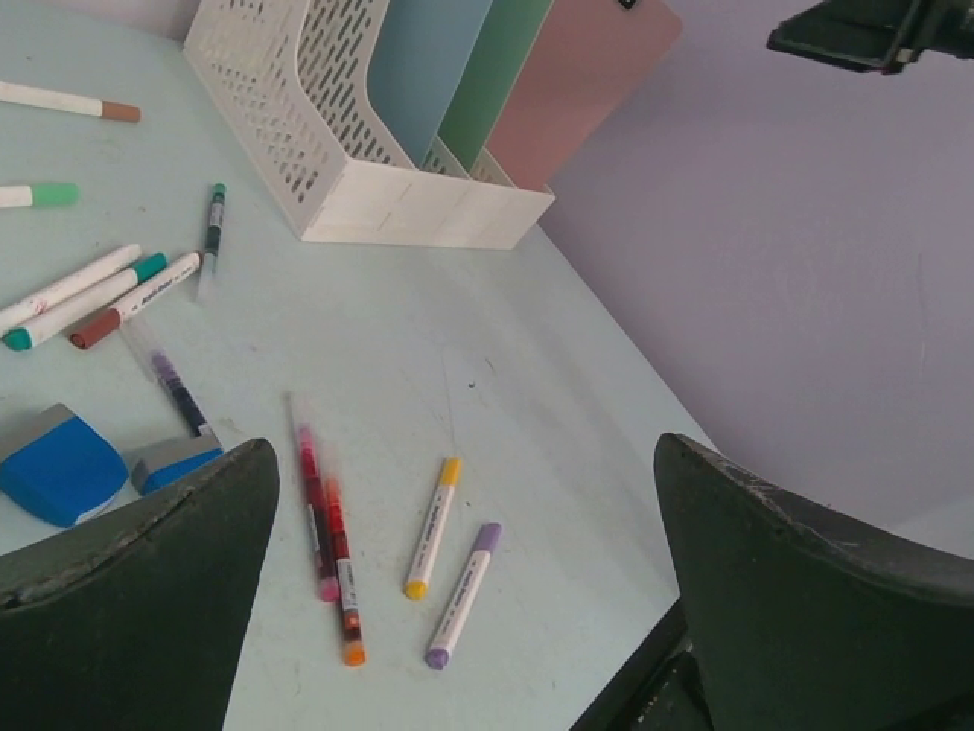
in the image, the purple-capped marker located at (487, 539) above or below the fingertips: below
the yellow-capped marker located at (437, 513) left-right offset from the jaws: left 0.8 inches
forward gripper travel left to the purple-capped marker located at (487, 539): 4.7 inches
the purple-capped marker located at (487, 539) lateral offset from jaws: right 0.6 inches
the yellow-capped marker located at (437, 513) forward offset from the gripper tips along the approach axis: 5.0 inches
